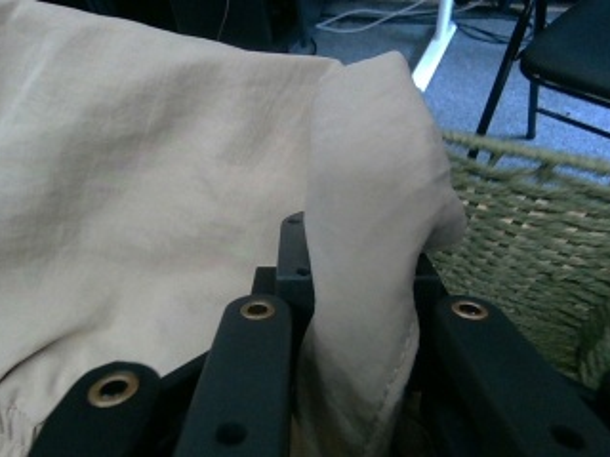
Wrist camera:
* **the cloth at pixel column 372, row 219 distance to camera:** 77 millimetres
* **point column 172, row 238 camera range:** 147 millimetres
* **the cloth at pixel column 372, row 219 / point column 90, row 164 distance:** 113 millimetres
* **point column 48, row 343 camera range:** 124 millimetres
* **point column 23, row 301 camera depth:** 131 millimetres
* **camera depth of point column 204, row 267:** 144 millimetres
